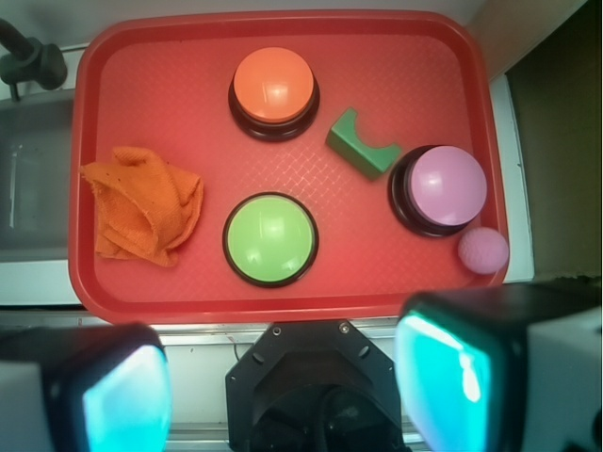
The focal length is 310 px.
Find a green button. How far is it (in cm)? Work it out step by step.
Pixel: (270, 235)
Edges: (224, 239), (317, 239)
Apparent span = 317 - 224 = 93 px
Physical span ≈ 7.6 cm
Distance = focal length · physical span / apparent span = 310 · 7.6 / 93 = 25.3 cm
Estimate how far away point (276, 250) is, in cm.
25.2
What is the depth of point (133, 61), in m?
0.298
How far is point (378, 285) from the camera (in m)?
0.285
